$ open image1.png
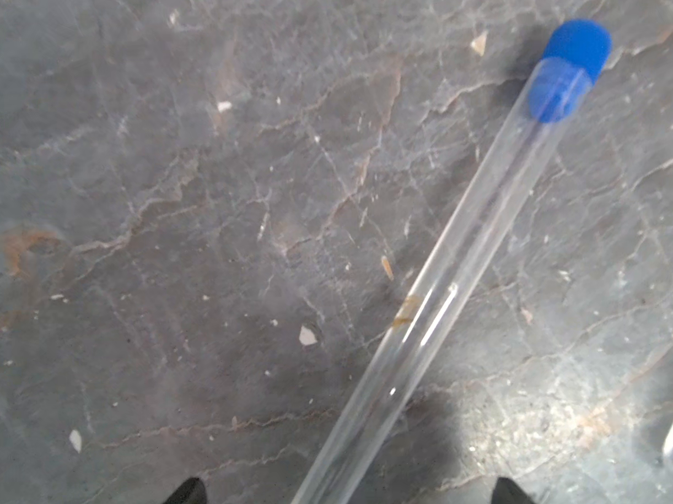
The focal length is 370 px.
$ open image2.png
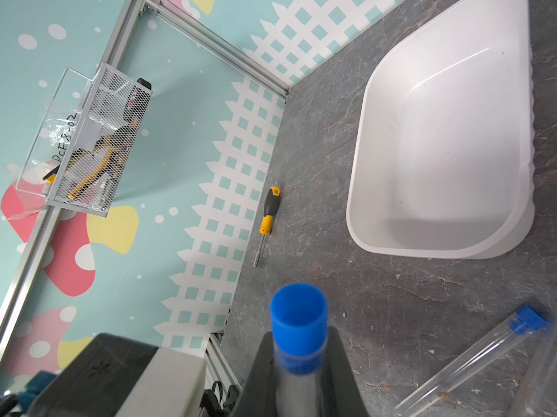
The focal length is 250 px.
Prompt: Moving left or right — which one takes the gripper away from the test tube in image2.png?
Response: left

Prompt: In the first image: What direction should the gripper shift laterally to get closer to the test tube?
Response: right

